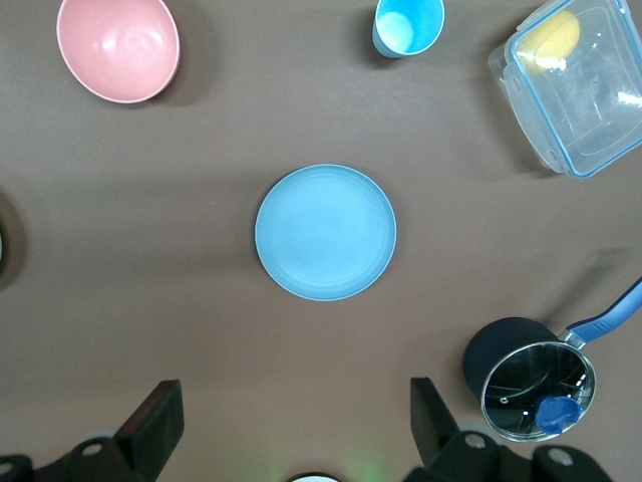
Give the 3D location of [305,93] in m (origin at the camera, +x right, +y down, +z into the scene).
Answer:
(-0.024, -0.199, 0.520)

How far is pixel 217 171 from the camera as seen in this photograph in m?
0.541

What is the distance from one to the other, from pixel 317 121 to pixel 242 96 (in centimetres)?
10.5

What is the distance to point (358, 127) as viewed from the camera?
0.534 meters

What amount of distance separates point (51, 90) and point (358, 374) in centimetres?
60.2

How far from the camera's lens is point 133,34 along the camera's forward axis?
47.8 centimetres

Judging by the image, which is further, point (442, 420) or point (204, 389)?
point (204, 389)

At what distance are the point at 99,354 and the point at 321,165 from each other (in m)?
0.458

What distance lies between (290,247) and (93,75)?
330 mm

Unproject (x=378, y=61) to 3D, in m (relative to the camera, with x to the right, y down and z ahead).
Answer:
(0.073, -0.240, 0.513)

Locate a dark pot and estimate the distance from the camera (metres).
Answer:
(528,377), 0.589 metres

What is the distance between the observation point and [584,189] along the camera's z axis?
57.0 cm

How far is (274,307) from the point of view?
600 mm

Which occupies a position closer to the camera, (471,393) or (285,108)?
(285,108)

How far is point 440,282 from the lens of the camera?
0.601 m

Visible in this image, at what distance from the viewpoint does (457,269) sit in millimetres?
597

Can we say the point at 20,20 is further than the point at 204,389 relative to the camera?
No

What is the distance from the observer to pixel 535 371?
584mm
